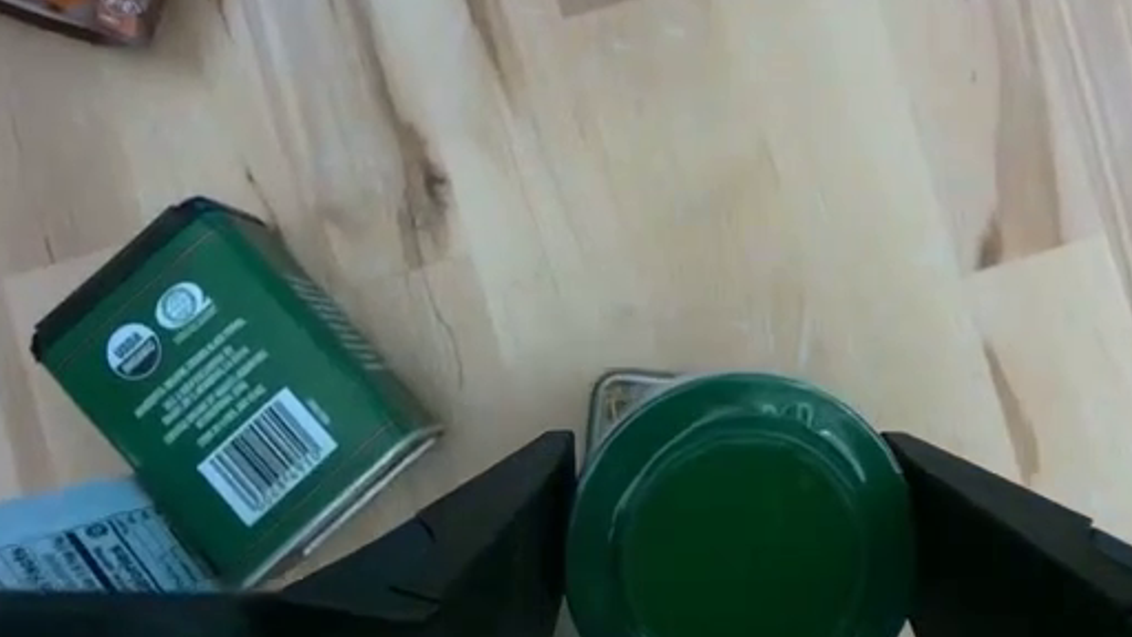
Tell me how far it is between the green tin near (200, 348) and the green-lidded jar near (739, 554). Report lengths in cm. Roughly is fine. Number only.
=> 15
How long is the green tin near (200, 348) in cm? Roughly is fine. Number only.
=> 8
